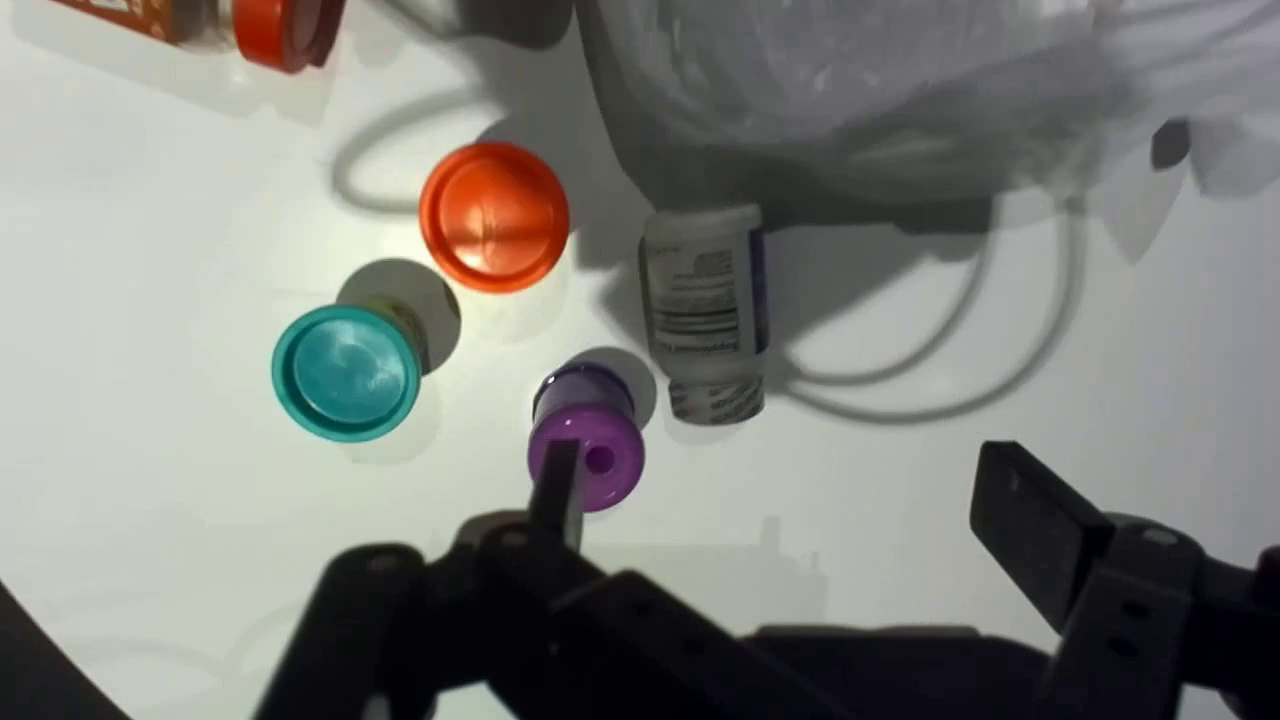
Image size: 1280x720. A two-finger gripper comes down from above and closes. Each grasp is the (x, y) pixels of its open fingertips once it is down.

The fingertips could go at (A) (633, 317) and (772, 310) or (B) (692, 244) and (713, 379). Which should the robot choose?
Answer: A

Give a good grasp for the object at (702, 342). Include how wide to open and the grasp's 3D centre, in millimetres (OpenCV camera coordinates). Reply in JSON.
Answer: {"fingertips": [[622, 318], [782, 297]], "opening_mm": 68, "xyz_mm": [25, -24, 305]}

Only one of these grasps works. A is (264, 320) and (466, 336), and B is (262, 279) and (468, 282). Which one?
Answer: A

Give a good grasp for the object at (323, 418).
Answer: [[286, 291], [441, 408]]

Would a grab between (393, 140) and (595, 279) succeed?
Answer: Yes

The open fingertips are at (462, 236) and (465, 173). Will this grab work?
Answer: No

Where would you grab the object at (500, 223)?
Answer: [[416, 150], [579, 266]]

